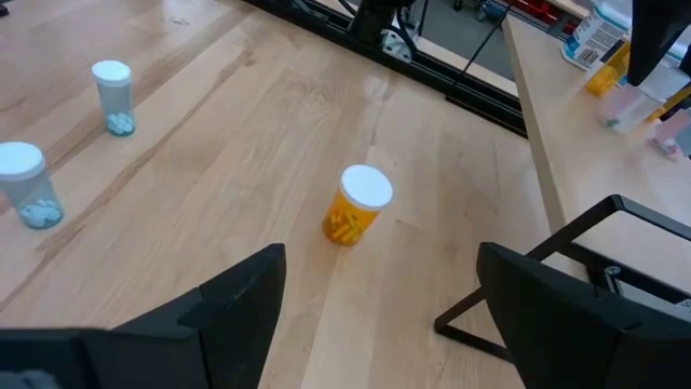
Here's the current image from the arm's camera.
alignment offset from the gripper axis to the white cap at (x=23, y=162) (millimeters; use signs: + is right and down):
(-202, -3)
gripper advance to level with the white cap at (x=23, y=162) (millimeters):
102
